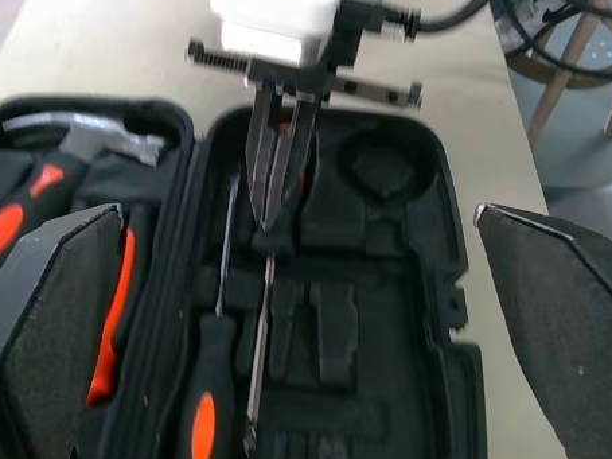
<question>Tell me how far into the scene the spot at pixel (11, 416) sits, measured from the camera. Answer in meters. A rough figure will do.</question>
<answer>0.06 meters</answer>
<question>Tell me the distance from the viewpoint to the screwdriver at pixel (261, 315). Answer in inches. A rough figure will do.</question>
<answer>10 inches</answer>
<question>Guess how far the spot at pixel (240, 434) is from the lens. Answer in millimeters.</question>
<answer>219 millimeters</answer>
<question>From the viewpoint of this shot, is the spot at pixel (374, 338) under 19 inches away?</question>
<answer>yes</answer>
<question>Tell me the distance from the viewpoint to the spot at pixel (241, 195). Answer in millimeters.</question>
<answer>280 millimeters</answer>
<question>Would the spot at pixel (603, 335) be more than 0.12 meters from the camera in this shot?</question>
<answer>no</answer>
